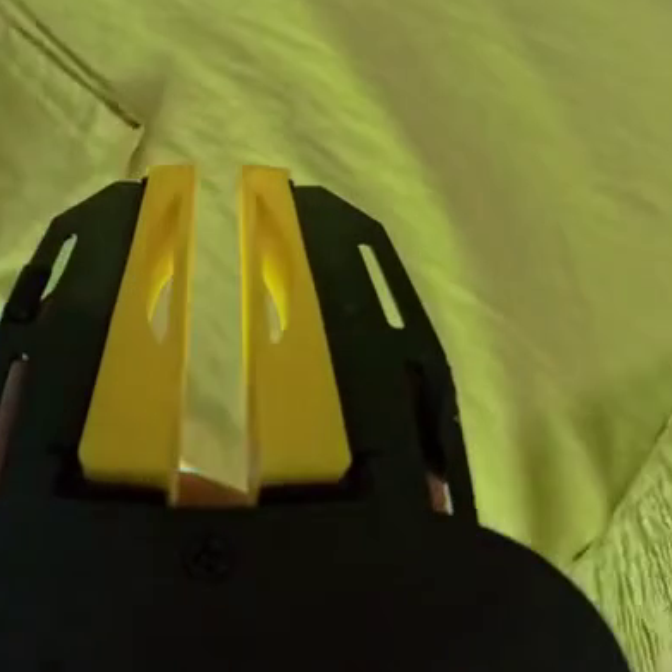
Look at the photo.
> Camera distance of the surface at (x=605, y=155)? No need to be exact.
190 millimetres
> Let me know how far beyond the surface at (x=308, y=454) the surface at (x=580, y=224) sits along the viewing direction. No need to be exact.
127 millimetres
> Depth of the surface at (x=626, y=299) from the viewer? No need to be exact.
209 millimetres
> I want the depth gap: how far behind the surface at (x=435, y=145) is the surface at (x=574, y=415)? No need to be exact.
31 millimetres
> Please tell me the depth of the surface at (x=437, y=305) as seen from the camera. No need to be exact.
217 millimetres
